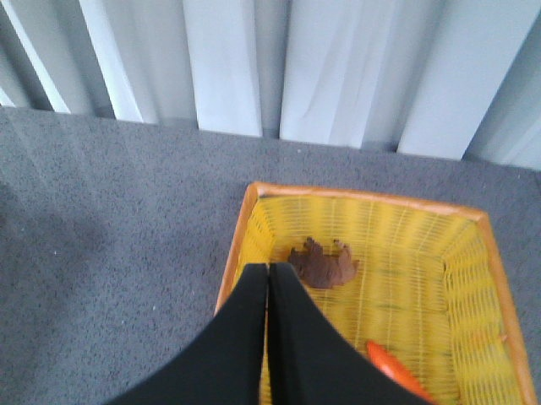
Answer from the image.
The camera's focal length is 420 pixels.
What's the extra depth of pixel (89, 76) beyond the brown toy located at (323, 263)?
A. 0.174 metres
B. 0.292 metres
A

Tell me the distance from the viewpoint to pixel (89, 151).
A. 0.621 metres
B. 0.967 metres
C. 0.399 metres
A

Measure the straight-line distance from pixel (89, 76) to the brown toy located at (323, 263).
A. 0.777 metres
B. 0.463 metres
B

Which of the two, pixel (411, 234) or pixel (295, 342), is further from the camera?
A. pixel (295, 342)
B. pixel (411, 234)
B

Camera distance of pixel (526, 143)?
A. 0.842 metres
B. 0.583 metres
B

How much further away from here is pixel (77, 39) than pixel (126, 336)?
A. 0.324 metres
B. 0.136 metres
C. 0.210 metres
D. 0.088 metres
B

